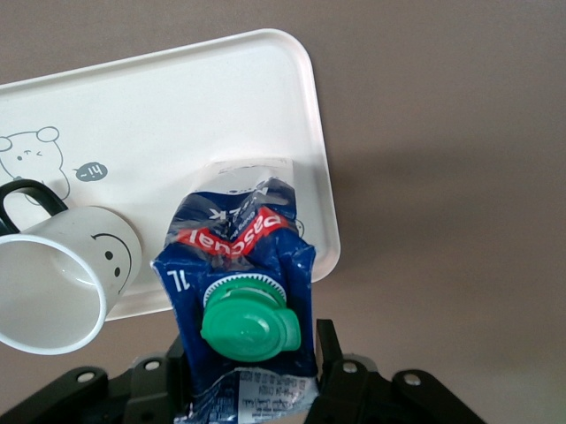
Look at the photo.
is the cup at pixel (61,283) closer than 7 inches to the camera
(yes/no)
No

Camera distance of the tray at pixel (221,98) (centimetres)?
28.0 centimetres

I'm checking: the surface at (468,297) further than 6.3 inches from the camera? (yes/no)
Yes

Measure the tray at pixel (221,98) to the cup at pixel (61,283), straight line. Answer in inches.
8.7 inches

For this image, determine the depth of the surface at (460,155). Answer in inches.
11.9 inches

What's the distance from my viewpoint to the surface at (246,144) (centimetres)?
29.2 centimetres

